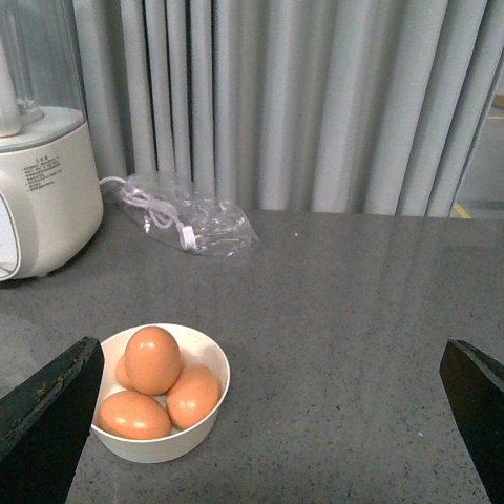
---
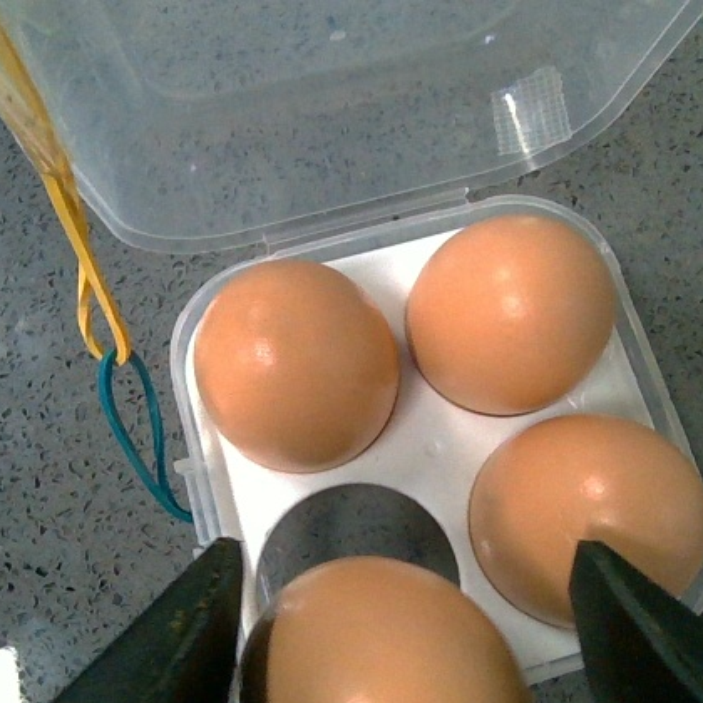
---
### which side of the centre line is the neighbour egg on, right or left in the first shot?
left

